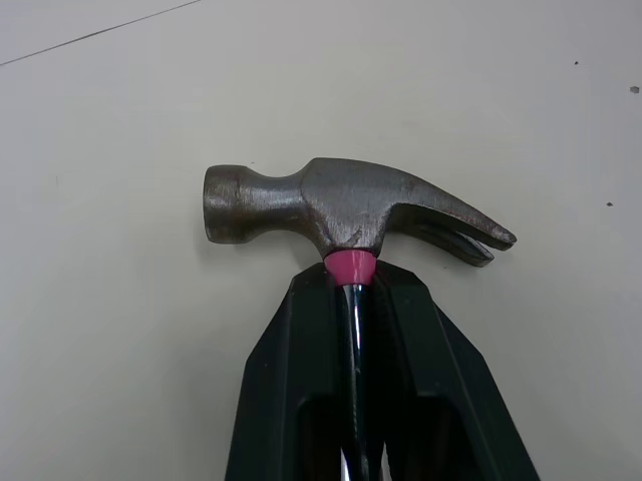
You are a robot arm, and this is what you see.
Operator: Tell me the distance from the viewpoint to the hammer near (341,206). Measure in mm.
Robot: 96
Operator: In this picture, how far from the camera is the spot at (600,459)? Measure in mm.
Robot: 85
Operator: From this vantage point, how far off is the spot at (359,289)? Measure in mm.
Robot: 87
Operator: Measure the spot at (300,172) to the hammer near (341,206), straight line. Measure in mm.
Robot: 14
Operator: How far into the scene is the spot at (403,234), counting from the camera? Measure in mm.
Robot: 112
Operator: Less than 40 mm from the camera: is that where the spot at (300,172) is? Write 1 for yes and 0 for no.
Robot: 0
Operator: What's the camera's distance to the spot at (346,310)? Measure in mm.
Robot: 85
Operator: Tell me the distance between the spot at (630,293) and the spot at (374,253). Measure in mm.
Robot: 69
